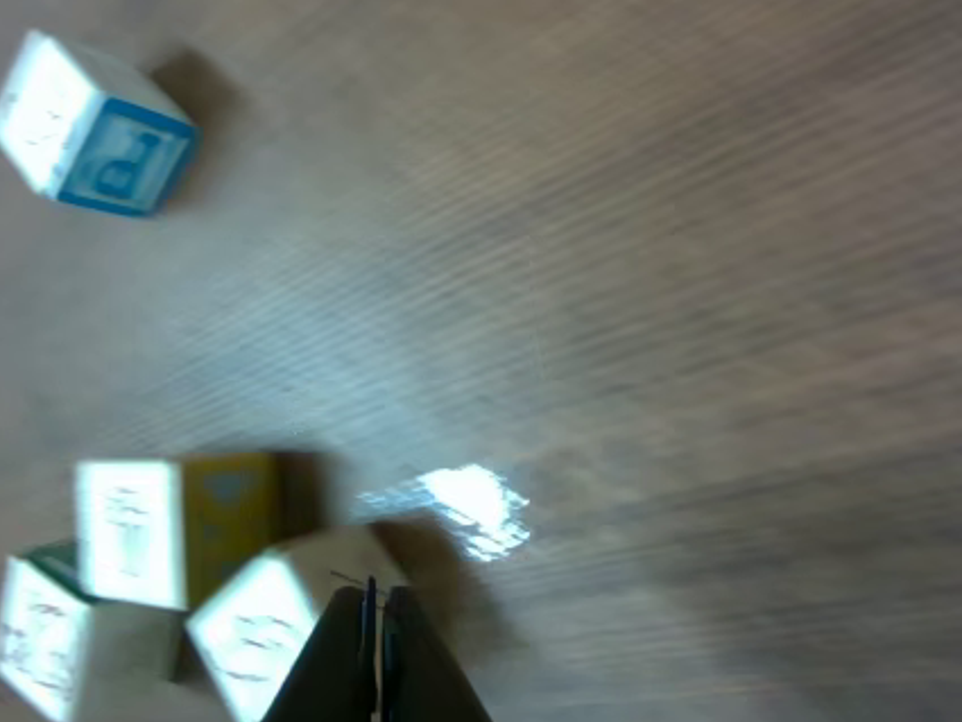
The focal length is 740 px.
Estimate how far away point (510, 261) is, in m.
0.140
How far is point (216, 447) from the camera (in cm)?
18.0
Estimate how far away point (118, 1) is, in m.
0.204
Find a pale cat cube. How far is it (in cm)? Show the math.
Location: (91, 130)
Endpoints: (1, 91), (180, 173)
Size in pixels = √((180 − 1)² + (173 − 91)²) = 197 px
True size ≈ 4.7 cm
Depth = focal length × true size ÷ size in pixels = 740 × 4.7 ÷ 197 = 17.7 cm
